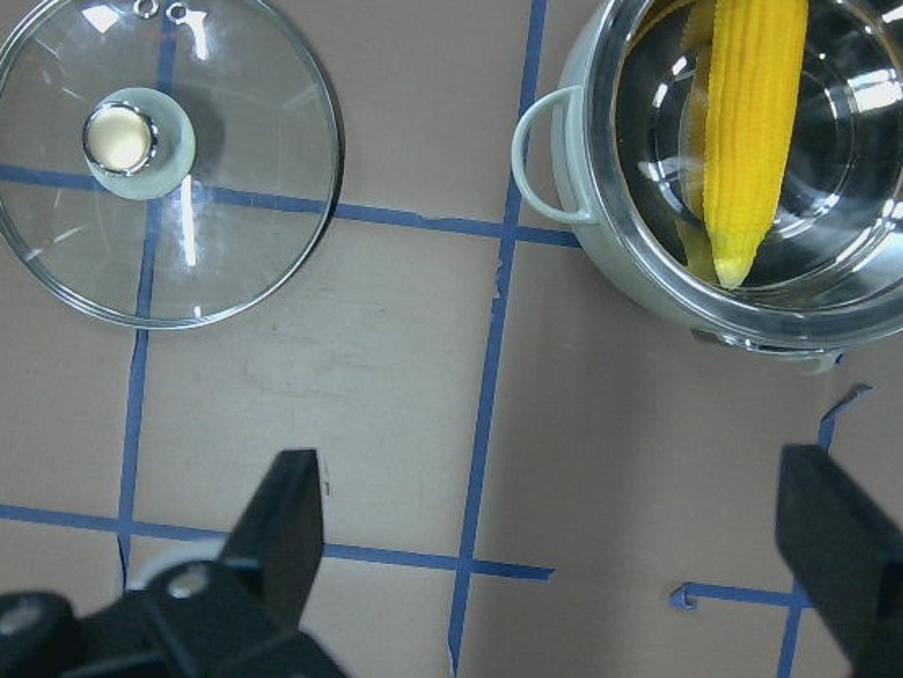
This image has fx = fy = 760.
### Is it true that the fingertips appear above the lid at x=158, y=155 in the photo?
no

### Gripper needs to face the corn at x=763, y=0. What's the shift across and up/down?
right 0.132 m / up 0.138 m

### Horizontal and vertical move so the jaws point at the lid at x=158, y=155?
left 0.219 m / up 0.052 m

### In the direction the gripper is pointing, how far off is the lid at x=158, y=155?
around 0.311 m

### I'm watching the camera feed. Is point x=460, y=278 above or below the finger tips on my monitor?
above

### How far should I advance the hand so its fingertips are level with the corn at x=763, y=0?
around 0.300 m

